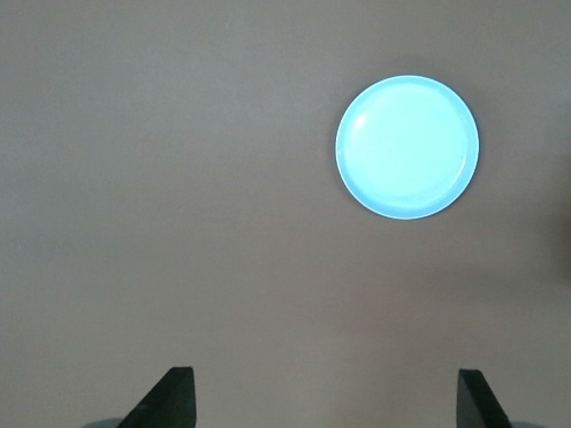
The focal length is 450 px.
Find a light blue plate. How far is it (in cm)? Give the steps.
Position in the image: (408, 135)
Edges: (407, 76), (407, 219)
Apparent size = 219 - 76 = 143 px
Actual size ≈ 18.5 cm
Distance = focal length * actual size / apparent size = 450 * 18.5 / 143 = 58.2 cm
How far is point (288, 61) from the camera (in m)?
0.59
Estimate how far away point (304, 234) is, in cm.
63.4
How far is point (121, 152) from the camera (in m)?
0.64
